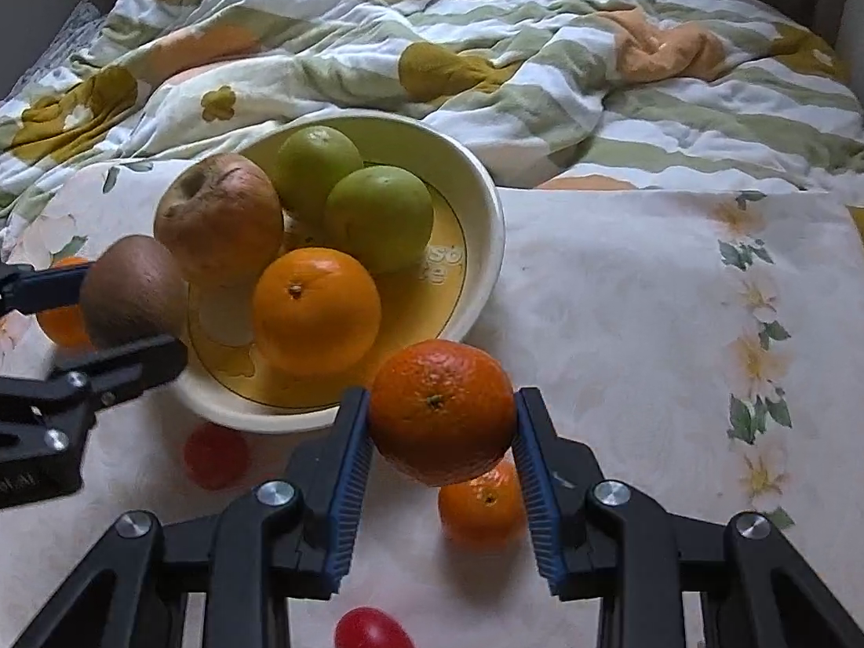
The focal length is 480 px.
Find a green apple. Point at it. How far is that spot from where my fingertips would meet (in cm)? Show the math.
Where the fingertips would meet: at (444, 412), depth ≈ 12.9 cm
Green apple: at (380, 212), depth ≈ 21.8 cm
Ahead = object depth - fingertip depth = 21.8 - 12.9 = 8.9 cm
Right of the fingertips ≈ -2.8 cm
Down from the fingertips ≈ -6.7 cm
Distance = sqrt(ahead^2 + right^2 + down^2) = sqrt(8.9^2 + (-2.8)^2 + (-6.7)^2) = 11.5 cm
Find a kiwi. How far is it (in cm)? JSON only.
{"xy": [132, 290], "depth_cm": 15.6}
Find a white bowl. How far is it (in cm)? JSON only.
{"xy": [384, 138], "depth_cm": 28.7}
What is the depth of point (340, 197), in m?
0.225
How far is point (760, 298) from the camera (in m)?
0.221
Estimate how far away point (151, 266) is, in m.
0.165
